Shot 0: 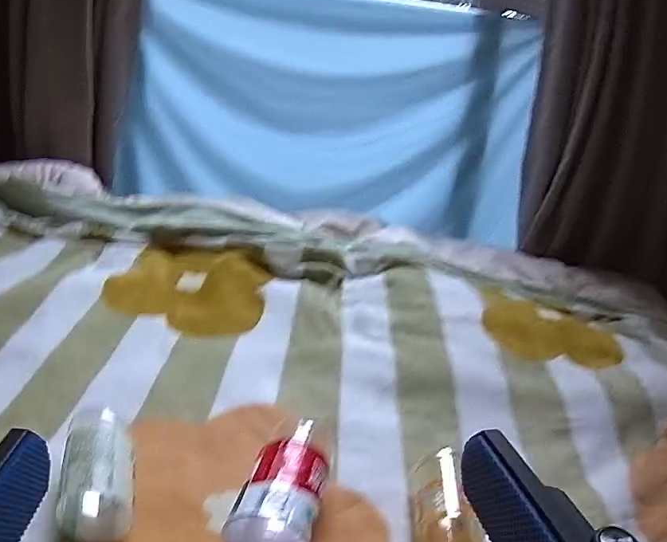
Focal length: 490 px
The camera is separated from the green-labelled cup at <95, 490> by 29.6 cm.
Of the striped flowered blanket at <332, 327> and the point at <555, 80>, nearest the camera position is the striped flowered blanket at <332, 327>.
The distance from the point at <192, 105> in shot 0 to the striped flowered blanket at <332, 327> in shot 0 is 83.0 cm.
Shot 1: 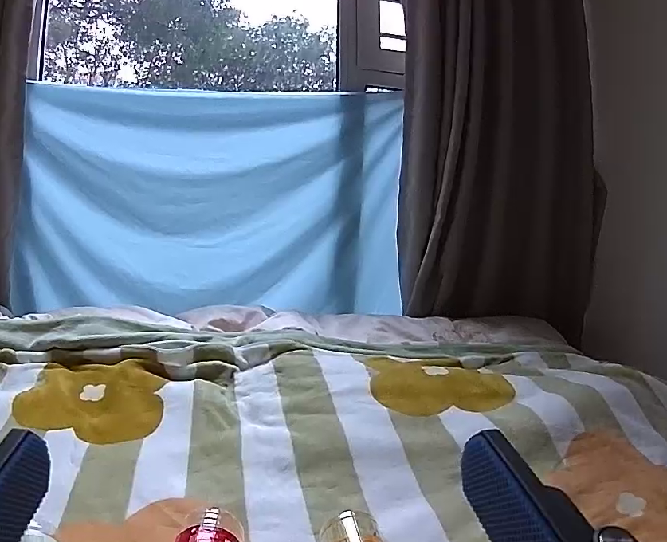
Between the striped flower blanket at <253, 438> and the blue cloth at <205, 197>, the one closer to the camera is the striped flower blanket.
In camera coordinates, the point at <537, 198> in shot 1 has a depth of 127.4 cm.
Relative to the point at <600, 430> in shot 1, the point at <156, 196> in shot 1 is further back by 60.8 cm.
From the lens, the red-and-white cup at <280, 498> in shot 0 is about 32.9 cm away.
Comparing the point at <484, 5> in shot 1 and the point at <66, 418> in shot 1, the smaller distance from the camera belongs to the point at <66, 418> in shot 1.
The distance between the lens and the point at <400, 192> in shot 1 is 130.0 cm.
